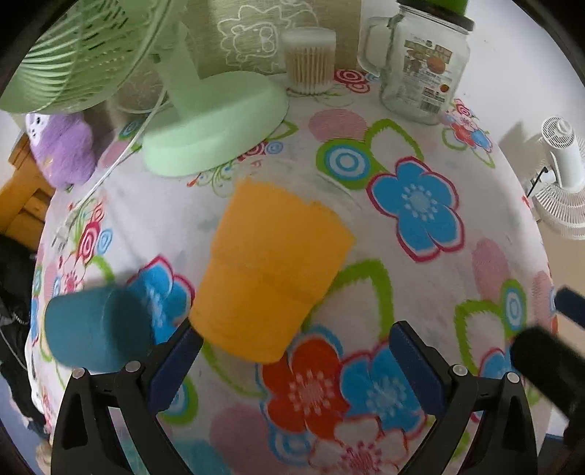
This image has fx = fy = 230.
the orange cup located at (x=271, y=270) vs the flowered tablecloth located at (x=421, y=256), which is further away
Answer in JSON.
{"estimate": "flowered tablecloth"}
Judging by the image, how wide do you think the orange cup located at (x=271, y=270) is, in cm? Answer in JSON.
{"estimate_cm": 5.9}
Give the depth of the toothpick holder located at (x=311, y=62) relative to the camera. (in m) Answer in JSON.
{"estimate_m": 0.170}
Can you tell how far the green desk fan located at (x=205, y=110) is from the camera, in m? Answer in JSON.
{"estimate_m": 0.176}
